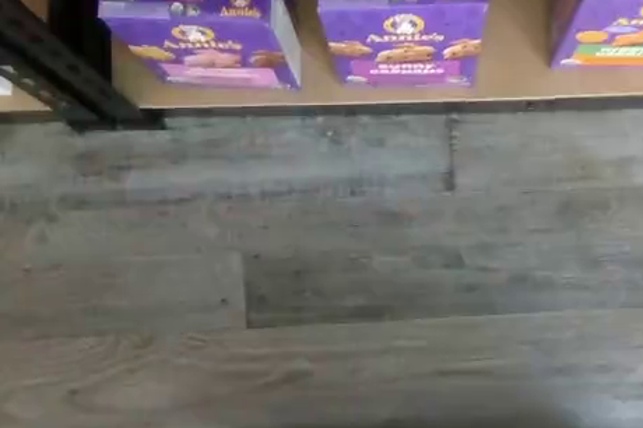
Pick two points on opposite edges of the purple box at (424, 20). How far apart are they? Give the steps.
Real size ~ 13.6 cm
Endpoints: (322, 20), (484, 20)
Size in pixels = 484 - 322 = 162 px
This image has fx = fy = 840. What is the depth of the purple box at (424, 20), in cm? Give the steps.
Depth = focal length * real size / size in pixels = 840 * 13.6 / 162 = 70.5 cm
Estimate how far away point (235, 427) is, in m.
0.925
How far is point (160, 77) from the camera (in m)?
0.844
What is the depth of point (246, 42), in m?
0.729
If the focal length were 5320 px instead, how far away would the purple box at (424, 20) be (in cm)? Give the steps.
Depth = focal length * real size / size in pixels = 5320 * 13.6 / 162 = 446.6 cm
